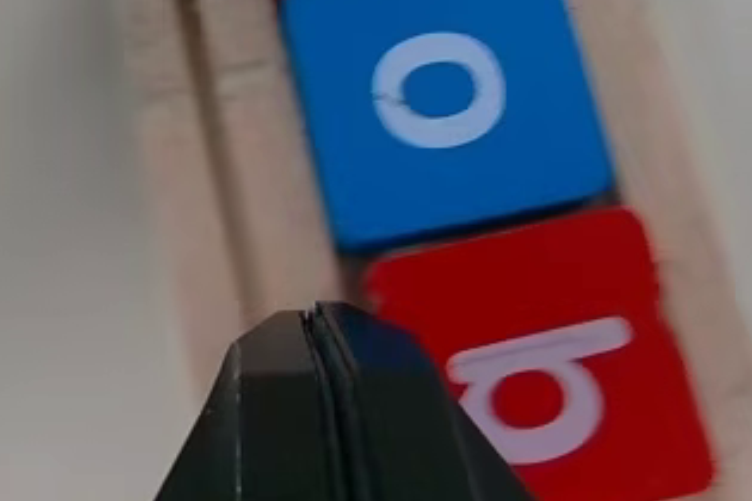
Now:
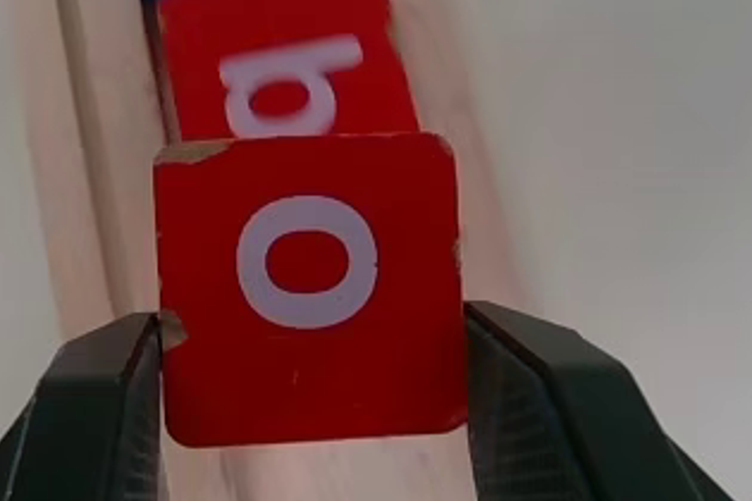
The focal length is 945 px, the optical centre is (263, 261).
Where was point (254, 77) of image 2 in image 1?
[495, 372]
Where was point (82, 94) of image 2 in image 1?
hidden
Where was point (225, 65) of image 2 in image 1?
[458, 360]
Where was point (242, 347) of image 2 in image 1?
moved
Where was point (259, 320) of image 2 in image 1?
moved
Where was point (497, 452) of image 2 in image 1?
on the gripper
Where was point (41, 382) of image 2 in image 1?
on the gripper
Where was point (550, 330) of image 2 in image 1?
on the gripper
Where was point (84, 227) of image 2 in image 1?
out of view
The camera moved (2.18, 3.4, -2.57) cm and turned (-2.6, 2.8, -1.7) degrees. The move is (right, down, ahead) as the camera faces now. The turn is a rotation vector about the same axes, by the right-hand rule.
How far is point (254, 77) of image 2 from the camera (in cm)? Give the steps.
In image 1: (495, 372)
Lens distortion: small
Corrected for the turn = (495, 372) rotated by (2.6, -2.8, 1.7) degrees = (443, 334)
Disparity in y = 334 - 77 = 257 px
Pixels from centre = 334 - 261 = 73 px
Depth = (focal length × move down - pixels from centre × move ahead) / disparity = (945 × 3.4 - 73 × (-2.57)) / 257 = (3213 - (-187.61)) / 257 = 3400.61 / 257 = 13.2 cm
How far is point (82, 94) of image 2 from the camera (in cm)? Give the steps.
In image 1: hidden, so can't triangulate
Estimated depth ≈ 13.8 cm
